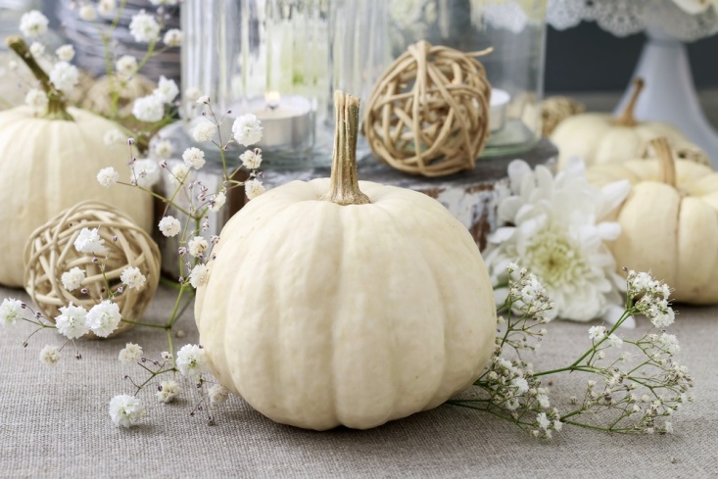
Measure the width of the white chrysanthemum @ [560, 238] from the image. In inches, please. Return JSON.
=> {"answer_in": 3.2}
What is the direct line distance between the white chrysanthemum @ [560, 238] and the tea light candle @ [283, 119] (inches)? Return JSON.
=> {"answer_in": 6.1}
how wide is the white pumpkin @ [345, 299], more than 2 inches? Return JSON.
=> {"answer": true}
